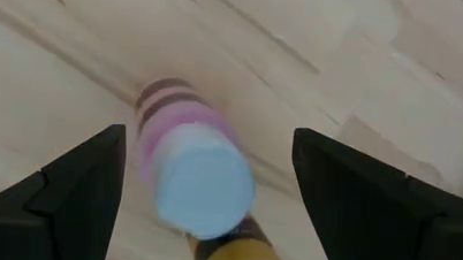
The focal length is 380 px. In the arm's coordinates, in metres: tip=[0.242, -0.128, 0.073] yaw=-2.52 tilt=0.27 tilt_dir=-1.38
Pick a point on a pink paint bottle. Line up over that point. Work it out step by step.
Pink paint bottle: at (194, 170)
Where the gripper would land: (189, 110)
Offset right in the image ≈ -0.004 m
Offset up in the image ≈ -0.013 m
Image right, in the arm's axes = (cos(yaw), sin(yaw)) = (cos(-2.52), sin(-2.52)) = (-0.813, -0.582)
Image up, in the arm's axes = (-sin(yaw), cos(yaw)) = (0.582, -0.813)
Move = offset right · image right + offset up · image up = -0.004 · (-0.813, -0.582) + (-0.013) · (0.582, -0.813) = (-0.004, 0.013) m
Target = tip + move = (0.242, -0.128) + (-0.004, 0.013) = (0.238, -0.115) m
Length of the move = √((-0.004)² + 0.013²) = 0.014 m
Lined up before moving (within 0.02 m)? 0.014 < 0.02, so yes
